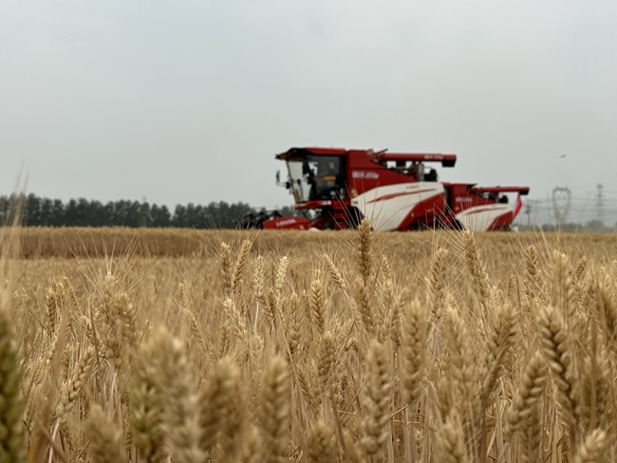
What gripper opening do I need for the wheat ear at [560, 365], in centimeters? 1.6 cm, roughly.
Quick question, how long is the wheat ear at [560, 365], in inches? My estimate is 3.3 in.
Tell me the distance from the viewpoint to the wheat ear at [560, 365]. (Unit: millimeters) The wheat ear at [560, 365] sits about 427 mm away.
